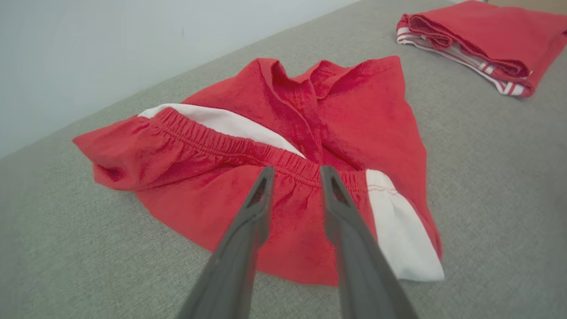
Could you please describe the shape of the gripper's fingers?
Long and narrow, tapering towards the tips
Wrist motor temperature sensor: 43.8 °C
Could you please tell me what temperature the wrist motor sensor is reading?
The wrist motor temperature sensor reads 43.8 °C.
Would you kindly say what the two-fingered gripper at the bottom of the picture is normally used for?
Grasping and holding objects
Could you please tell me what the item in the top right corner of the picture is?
Folded red and white clothing
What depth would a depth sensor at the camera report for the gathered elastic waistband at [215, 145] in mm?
Around 194 millimetres.
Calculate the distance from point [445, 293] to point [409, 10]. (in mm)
Around 452 millimetres.
